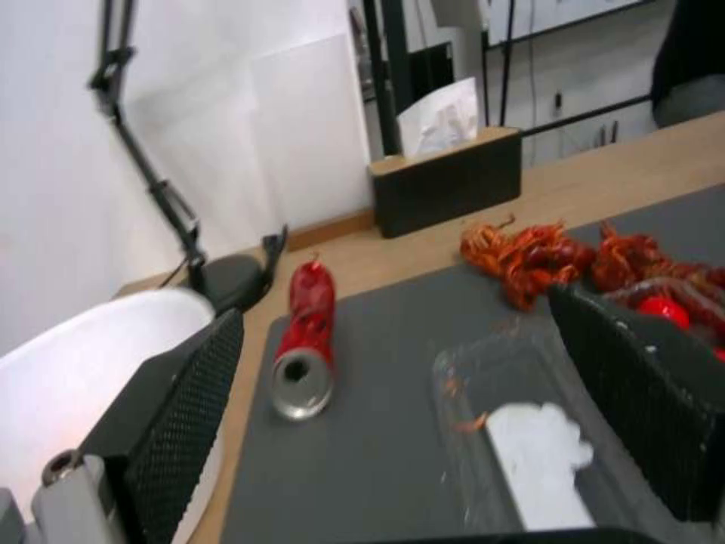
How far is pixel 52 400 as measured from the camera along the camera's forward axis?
322mm

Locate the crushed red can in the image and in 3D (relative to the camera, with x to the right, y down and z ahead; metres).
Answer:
[306,341], at (-0.046, 0.041, 0.305)

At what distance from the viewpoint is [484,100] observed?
259.5 centimetres

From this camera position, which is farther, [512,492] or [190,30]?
[190,30]

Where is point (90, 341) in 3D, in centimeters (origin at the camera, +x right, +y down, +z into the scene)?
(-25.5, 4.7, 34.1)

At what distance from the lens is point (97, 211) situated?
2.089 feet

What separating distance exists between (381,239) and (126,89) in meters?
0.445

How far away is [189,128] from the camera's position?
0.603 metres

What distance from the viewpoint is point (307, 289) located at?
37.2 cm

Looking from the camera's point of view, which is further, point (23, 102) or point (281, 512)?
point (23, 102)

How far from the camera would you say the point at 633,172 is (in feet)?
1.779

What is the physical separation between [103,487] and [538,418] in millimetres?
260

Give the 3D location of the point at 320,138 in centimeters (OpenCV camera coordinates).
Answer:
(-6.5, -16.3, 58.4)

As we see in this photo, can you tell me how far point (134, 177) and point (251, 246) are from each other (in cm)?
21.1

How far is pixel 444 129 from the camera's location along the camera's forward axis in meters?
0.572

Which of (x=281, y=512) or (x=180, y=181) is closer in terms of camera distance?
(x=281, y=512)

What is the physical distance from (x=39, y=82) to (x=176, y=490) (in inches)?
28.31

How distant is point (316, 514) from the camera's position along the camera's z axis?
0.250 metres
